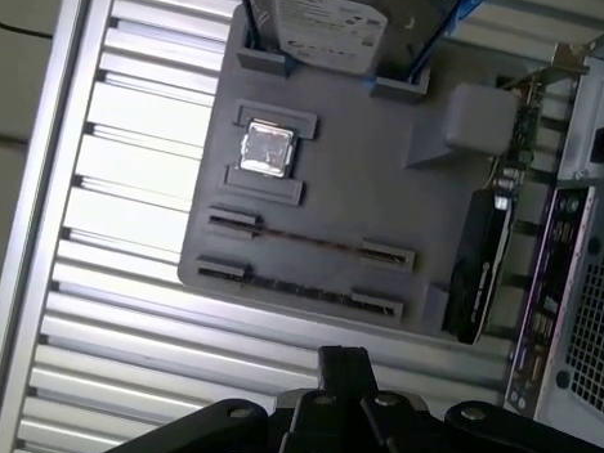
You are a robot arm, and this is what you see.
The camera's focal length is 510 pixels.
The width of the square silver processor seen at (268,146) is 3.5 centimeters.
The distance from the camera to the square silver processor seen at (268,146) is 35.0 centimeters.
